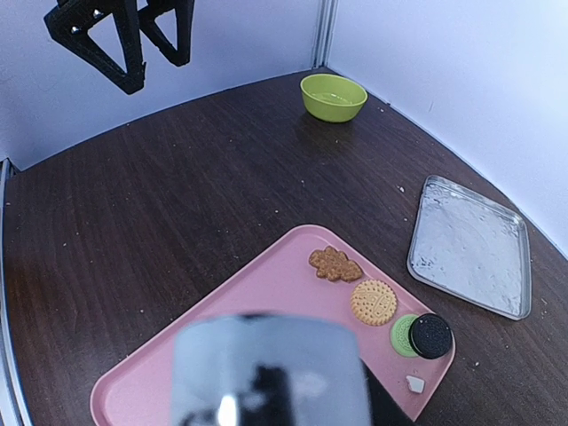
[request] If we only count the gripper's forward direction, how far is the black cookie located at (x=430, y=336) from the fingertips? Reply in plain English.
[reply] 0.118 m.
[request] What's the approach distance from the fingertips to the tray located at (x=470, y=253)? Reply in plain English.
[reply] It's 0.228 m.
[request] Side offset from my fingertips to the black cookie located at (x=430, y=336)? Reply in plain English.
[reply] Probably 0.134 m to the right.
[request] Where does the tray located at (x=470, y=253) sit, left or right, with respect to the gripper? Reply in plain English.
[reply] I'm going with right.
